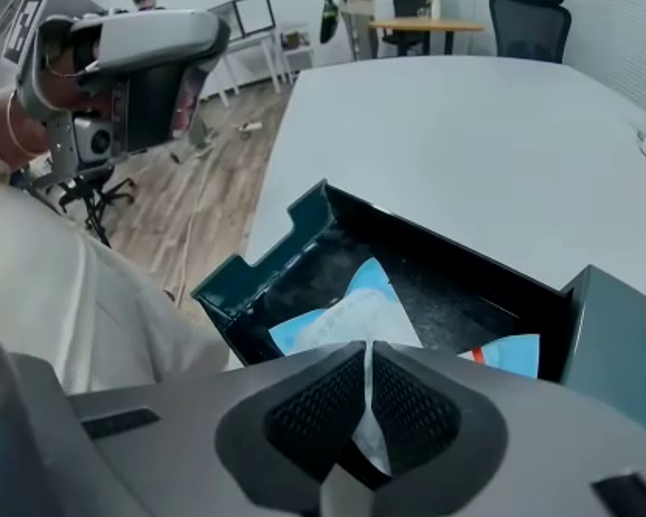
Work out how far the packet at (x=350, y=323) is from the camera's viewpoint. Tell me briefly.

In this image, the depth of the packet at (x=350, y=323) is roughly 124 mm.

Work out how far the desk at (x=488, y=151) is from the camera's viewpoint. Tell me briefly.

In this image, the depth of the desk at (x=488, y=151) is roughly 228 mm.

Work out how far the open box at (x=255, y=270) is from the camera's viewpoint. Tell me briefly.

In this image, the depth of the open box at (x=255, y=270) is roughly 176 mm.

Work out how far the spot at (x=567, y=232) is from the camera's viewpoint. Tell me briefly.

In this image, the depth of the spot at (x=567, y=232) is roughly 150 mm.

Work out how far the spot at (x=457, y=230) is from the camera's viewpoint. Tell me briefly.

In this image, the depth of the spot at (x=457, y=230) is roughly 184 mm.

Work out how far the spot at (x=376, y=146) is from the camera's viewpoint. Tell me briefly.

In this image, the depth of the spot at (x=376, y=146) is roughly 273 mm.

